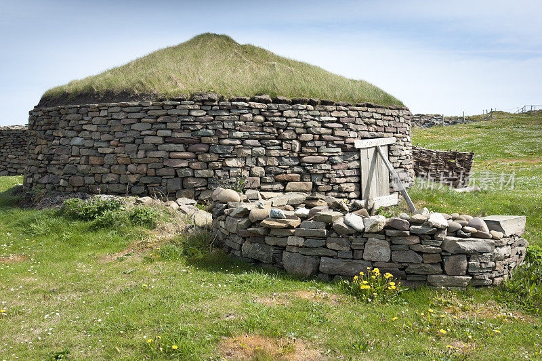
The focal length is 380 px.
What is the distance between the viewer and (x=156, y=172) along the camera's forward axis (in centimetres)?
981

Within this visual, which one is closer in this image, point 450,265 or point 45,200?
point 450,265

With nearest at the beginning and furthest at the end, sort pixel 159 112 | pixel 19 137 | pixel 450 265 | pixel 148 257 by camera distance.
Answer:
pixel 450 265, pixel 148 257, pixel 159 112, pixel 19 137

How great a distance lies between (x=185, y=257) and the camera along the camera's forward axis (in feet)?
21.4

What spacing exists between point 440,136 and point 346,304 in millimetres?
33254

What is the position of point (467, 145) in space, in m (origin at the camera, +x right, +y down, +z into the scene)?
(14.80, -2.65, 28.72)

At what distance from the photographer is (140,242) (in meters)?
7.20

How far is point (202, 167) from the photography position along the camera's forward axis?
970cm

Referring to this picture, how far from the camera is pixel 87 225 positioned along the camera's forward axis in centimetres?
796

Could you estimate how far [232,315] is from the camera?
443cm

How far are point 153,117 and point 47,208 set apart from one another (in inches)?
138

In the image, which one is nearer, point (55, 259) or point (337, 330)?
point (337, 330)

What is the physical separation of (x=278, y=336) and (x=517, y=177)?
61.9 feet

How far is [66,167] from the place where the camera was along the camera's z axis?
10.5m

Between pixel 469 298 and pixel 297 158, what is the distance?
5928mm

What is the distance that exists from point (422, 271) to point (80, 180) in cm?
896

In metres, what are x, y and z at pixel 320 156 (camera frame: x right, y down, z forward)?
(1.34, -0.64, 10.31)

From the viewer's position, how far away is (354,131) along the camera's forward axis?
10.8 m

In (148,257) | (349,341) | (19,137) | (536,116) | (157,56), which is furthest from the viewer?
(536,116)

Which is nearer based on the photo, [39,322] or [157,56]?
[39,322]

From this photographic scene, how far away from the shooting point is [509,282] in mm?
5348

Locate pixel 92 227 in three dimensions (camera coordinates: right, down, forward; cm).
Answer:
(-372, 97, 796)

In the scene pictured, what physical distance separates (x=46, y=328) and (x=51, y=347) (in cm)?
44
